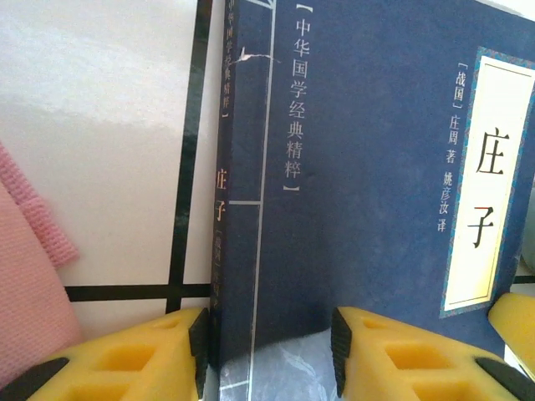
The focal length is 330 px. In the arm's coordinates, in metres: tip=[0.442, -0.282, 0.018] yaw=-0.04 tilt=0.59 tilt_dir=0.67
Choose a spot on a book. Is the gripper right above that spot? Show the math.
Book: pixel (376, 146)
Where the gripper would land: (270, 322)
Error right in the picture ≈ 0.030 m
Error up in the picture ≈ 0.049 m
Picture right, in the arm's axes = (cos(yaw), sin(yaw)) = (cos(-0.04), sin(-0.04)) = (0.999, -0.040)
Picture up, in the arm's axes = (-sin(yaw), cos(yaw)) = (0.040, 0.999)
Move = error right × picture right + error up × picture up = 0.030 × (0.999, -0.040) + 0.049 × (0.040, 0.999) = (0.032, 0.048) m
New position = tip + move = (0.442, -0.282) + (0.032, 0.048) = (0.474, -0.234) m
Length of the move = √(0.032² + 0.048²) = 0.058 m
Lined up (within 0.02 m)? 0.058 ≥ 0.02, so no
